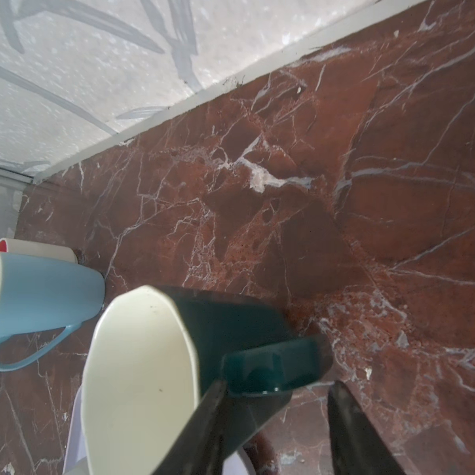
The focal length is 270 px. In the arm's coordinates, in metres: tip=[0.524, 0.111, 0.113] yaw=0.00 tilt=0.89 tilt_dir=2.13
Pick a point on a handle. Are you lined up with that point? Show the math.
Handle: at (280, 367)
Spot straight below the gripper: (273, 391)
Gap right in the image ≈ 0.003 m
Gap up in the image ≈ 0.008 m
Image right, in the arm's axes = (cos(yaw), sin(yaw)) = (cos(0.00), sin(0.00)) = (1.000, 0.000)
Image up, in the arm's axes = (-sin(yaw), cos(yaw)) = (0.000, 1.000)
Move = gap right * image right + gap up * image up = 0.003 * (1.000, 0.000) + 0.008 * (0.000, 1.000) = (0.003, 0.008) m
Goal = tip + move = (0.524, 0.111) + (0.003, 0.008) = (0.527, 0.119) m
Distance to move = sqrt(0.003^2 + 0.008^2) = 0.009 m
Lined up (within 0.02 m)? 0.009 < 0.02, so yes
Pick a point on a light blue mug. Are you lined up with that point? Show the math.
Light blue mug: at (35, 294)
Spot straight below the gripper: (273, 391)
Gap right in the image ≈ -0.308 m
Gap up in the image ≈ 0.046 m
Image right, in the arm's axes = (cos(yaw), sin(yaw)) = (cos(0.00), sin(0.00)) = (1.000, 0.000)
Image up, in the arm's axes = (-sin(yaw), cos(yaw)) = (0.000, 1.000)
Move = gap right * image right + gap up * image up = -0.308 * (1.000, 0.000) + 0.046 * (0.000, 1.000) = (-0.308, 0.046) m
Goal = tip + move = (0.524, 0.111) + (-0.308, 0.046) = (0.216, 0.157) m
Distance to move = sqrt((-0.308)^2 + 0.046^2) = 0.311 m
Lined up (within 0.02 m)? 0.311 >= 0.02, so no
